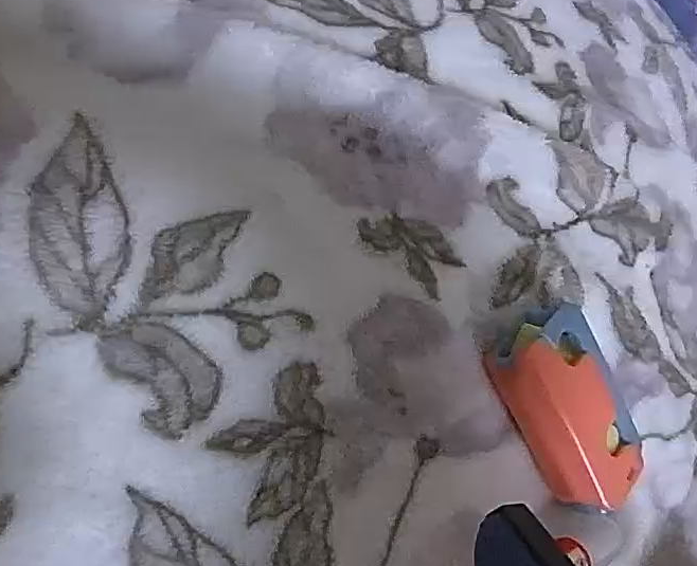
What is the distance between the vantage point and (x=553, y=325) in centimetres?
19.6

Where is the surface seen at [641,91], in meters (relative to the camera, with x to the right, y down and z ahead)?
(0.150, -0.094, 0.293)

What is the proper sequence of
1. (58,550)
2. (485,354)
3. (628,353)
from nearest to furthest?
(58,550)
(485,354)
(628,353)

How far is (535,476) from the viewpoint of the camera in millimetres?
207

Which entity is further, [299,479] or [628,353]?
[628,353]

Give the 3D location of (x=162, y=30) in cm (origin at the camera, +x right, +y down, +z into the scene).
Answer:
(-4.6, -6.7, 15.6)

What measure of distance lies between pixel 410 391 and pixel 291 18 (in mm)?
118

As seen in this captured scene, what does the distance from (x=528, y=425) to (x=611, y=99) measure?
0.533ft

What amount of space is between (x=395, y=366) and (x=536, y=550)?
0.091 m

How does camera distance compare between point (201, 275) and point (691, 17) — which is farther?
point (691, 17)

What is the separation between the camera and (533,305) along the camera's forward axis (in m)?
0.218

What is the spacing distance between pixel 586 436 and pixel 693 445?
10.9cm

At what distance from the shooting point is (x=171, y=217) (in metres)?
0.158

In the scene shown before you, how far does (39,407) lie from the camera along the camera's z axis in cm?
13.2

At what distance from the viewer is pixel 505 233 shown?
0.217m

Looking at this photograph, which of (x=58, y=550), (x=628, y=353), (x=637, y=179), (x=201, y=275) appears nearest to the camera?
(x=58, y=550)

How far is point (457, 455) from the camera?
191 mm

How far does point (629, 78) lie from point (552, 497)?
7.89 inches

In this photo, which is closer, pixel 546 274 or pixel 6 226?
pixel 6 226

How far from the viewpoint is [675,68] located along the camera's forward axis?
323mm

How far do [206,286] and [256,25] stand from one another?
2.84 inches

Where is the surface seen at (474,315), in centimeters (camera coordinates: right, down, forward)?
(4.0, 1.0, 20.4)

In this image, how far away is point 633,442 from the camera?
21.4cm
